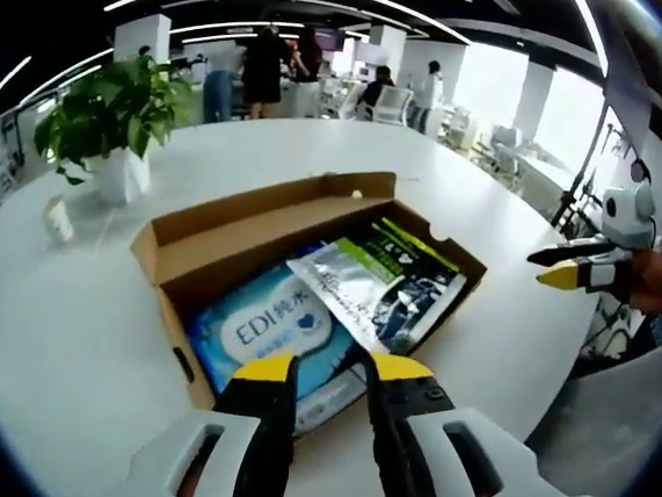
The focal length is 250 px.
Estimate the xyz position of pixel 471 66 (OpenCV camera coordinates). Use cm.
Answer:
(318.3, -414.8, 377.0)

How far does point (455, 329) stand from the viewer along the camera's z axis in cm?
27.3

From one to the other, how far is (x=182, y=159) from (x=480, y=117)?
220.19 inches

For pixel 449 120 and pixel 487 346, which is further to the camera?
pixel 449 120

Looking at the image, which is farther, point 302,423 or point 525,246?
point 525,246

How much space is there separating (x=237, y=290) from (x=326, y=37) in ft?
11.452

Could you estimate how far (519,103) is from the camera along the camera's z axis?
124.17 inches

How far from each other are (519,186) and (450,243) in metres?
2.580

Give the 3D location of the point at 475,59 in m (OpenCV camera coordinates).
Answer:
(3.274, -4.290, 3.601)

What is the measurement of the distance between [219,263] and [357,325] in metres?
0.126

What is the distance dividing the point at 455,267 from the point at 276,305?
0.649 ft

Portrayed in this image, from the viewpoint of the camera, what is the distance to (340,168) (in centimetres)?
57.3

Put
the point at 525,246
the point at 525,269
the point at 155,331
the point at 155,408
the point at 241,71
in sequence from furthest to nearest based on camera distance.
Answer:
the point at 241,71, the point at 525,246, the point at 525,269, the point at 155,331, the point at 155,408

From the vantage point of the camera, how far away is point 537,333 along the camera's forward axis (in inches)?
10.53

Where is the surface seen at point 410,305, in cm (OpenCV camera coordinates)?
(7.2, 5.2, 21.0)

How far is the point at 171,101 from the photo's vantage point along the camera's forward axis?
1.141 feet

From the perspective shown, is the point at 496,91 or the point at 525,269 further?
the point at 496,91

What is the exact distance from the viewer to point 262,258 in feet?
0.738

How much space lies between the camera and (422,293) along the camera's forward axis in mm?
223

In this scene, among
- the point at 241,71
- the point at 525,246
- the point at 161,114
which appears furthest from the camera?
the point at 241,71

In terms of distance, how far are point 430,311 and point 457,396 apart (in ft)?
0.365

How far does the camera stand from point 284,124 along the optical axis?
853mm

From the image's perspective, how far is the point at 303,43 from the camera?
206.2 centimetres
